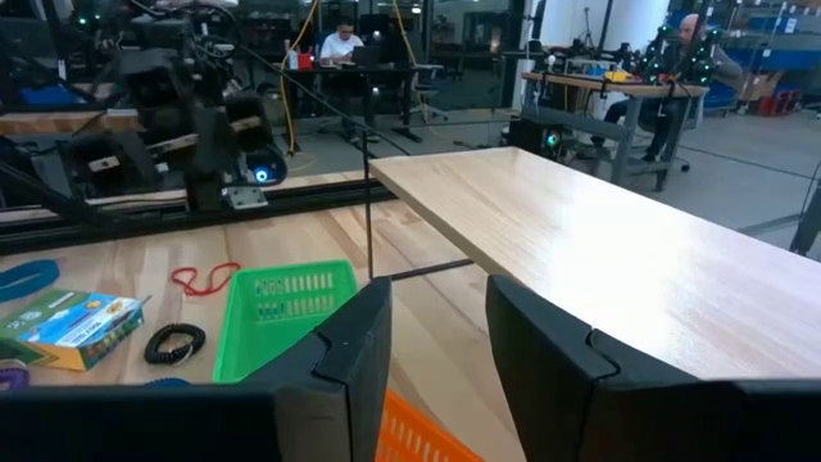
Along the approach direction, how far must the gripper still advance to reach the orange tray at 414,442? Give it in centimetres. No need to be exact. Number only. 10
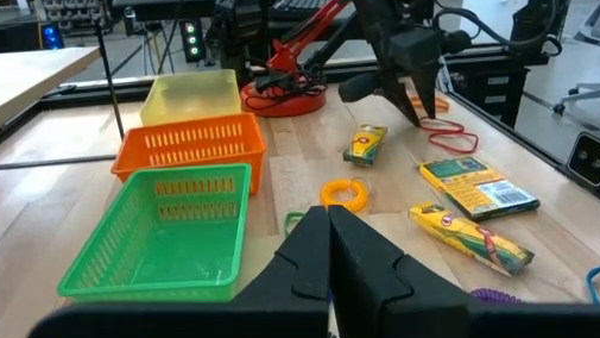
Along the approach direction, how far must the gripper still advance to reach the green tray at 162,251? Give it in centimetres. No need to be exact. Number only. 20
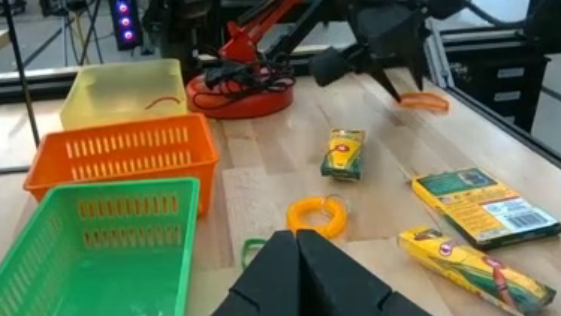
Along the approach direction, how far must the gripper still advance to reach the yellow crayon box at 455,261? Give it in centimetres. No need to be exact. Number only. 18
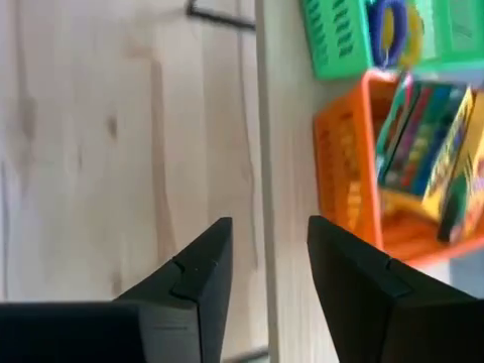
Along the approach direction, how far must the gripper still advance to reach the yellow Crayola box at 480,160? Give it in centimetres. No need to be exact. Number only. 10
